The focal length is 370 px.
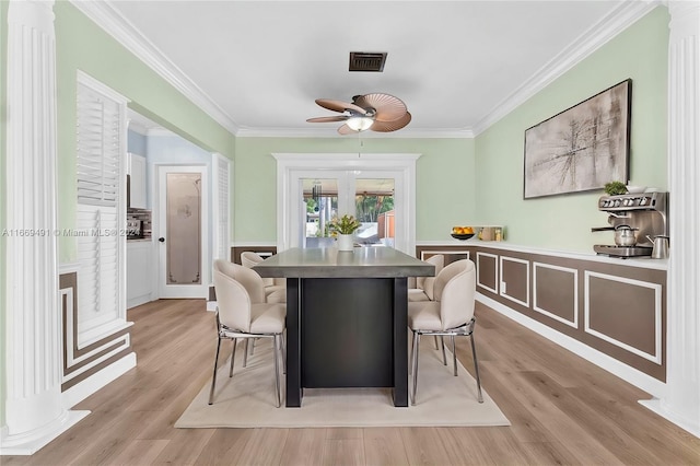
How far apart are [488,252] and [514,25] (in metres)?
2.96

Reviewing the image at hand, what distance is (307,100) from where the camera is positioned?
4359mm

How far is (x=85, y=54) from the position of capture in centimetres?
243

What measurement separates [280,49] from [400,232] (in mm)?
3445

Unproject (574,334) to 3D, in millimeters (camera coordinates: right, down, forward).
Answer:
(1923, 866, 3201)

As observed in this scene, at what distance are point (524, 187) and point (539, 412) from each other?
8.63 ft

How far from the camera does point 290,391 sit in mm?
2258

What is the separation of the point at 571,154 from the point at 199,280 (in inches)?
199

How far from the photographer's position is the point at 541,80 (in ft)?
12.2

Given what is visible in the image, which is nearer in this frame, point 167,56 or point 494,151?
point 167,56

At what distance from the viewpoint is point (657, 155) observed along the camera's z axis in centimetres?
241

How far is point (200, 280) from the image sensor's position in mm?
5656

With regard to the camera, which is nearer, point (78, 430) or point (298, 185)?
point (78, 430)

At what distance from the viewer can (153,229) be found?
559 centimetres

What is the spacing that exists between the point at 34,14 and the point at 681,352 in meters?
3.87

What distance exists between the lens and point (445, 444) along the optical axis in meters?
1.87

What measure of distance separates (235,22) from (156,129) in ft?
11.1

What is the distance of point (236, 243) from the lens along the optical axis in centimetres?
573

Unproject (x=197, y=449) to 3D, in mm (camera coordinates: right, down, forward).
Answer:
(-751, 1064, 1842)

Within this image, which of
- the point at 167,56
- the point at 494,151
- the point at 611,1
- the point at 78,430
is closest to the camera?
the point at 78,430

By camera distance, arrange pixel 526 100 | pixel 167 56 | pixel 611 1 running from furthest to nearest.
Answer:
1. pixel 526 100
2. pixel 167 56
3. pixel 611 1

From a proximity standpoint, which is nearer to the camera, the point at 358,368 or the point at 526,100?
the point at 358,368

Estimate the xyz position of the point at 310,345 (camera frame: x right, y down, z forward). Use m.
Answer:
(-0.25, 0.70, 2.34)
